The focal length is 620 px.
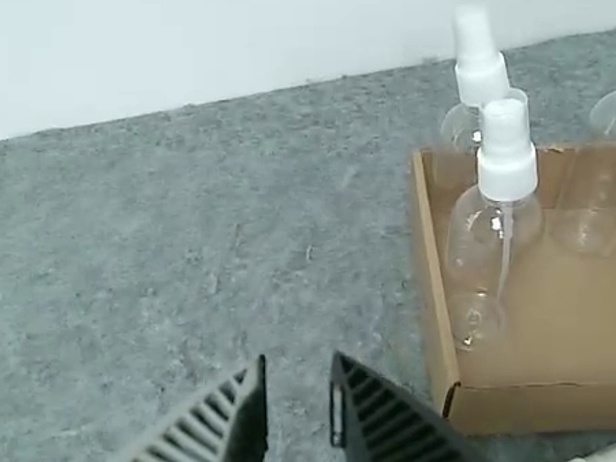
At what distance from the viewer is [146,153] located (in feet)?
1.58

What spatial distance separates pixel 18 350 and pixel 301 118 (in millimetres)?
270

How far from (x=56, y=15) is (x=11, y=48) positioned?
1.91 inches

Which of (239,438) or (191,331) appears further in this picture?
(191,331)

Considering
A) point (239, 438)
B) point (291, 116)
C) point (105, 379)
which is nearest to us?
point (239, 438)

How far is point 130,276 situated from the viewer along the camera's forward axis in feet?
1.32

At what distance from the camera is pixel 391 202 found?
43.7cm

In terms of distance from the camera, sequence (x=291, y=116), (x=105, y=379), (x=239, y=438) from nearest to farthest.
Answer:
1. (x=239, y=438)
2. (x=105, y=379)
3. (x=291, y=116)

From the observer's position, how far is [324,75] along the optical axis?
1.866 feet

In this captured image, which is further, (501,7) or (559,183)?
(501,7)

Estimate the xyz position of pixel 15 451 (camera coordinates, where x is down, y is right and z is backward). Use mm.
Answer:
(120, -158, -336)

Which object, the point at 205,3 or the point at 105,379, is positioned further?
the point at 205,3

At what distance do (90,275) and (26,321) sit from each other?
47 mm

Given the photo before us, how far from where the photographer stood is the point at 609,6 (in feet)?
1.87

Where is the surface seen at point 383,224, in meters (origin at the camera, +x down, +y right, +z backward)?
(-0.004, 0.052, -0.423)

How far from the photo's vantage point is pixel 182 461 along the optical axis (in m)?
0.09

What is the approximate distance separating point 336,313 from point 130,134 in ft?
0.76

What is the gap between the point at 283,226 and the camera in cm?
42.9

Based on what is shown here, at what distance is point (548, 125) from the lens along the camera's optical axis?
1.565 ft

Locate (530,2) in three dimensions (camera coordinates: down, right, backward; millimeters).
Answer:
(-204, 199, -560)

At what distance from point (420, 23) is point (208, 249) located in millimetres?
295

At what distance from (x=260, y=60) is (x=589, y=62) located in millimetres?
282

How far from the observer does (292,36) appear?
21.67 inches
